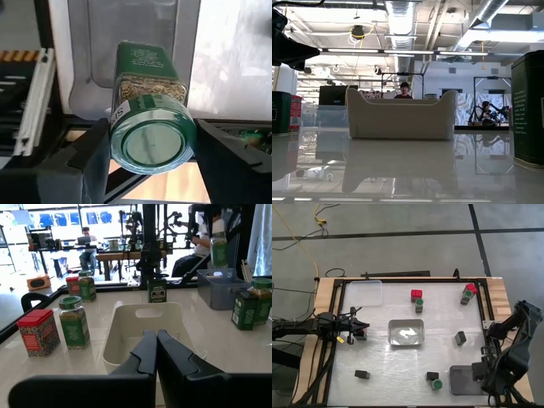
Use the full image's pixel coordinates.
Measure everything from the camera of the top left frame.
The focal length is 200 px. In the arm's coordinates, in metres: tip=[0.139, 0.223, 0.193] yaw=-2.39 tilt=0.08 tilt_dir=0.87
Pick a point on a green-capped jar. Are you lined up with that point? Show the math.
Green-capped jar: pixel (150, 129)
Where the gripper would land: (152, 127)
Gap right in the picture ≈ -0.001 m
Gap up in the picture ≈ 0.008 m
Picture right, in the arm's axes = (cos(yaw), sin(yaw)) = (cos(-2.39), sin(-2.39)) = (-0.731, -0.683)
Picture up, in the arm's axes = (-sin(yaw), cos(yaw)) = (0.683, -0.731)
Move = gap right * picture right + gap up * picture up = -0.001 * (-0.731, -0.683) + 0.008 * (0.683, -0.731) = (0.006, -0.005) m
New position = tip + move = (0.139, 0.223) + (0.006, -0.005) = (0.145, 0.218) m
Length of the move = sqrt(0.006^2 + (-0.005)^2) = 0.008 m
Lined up (within 0.02 m)? 0.008 < 0.02, so yes
